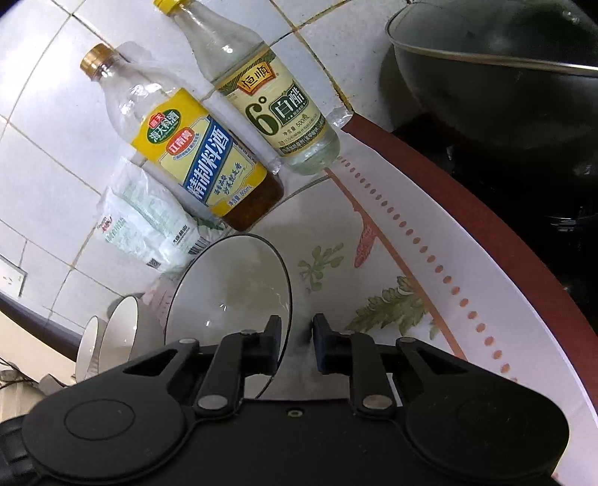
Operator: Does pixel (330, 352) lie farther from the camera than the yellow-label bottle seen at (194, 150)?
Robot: No
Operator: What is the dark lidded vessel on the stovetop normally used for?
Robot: It is used for cooking food.
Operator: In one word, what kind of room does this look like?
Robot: Kitchen
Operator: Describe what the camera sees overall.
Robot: A black gripper reaches over a pale counter mat decorated with leaves and a red dotted border, with white bowls in front of it. Two labelled bottles and a plastic packet stand against a white tiled wall. A dark pot with a glass lid sits on a black stovetop at the right.
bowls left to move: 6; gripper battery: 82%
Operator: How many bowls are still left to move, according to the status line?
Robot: 6 bowls
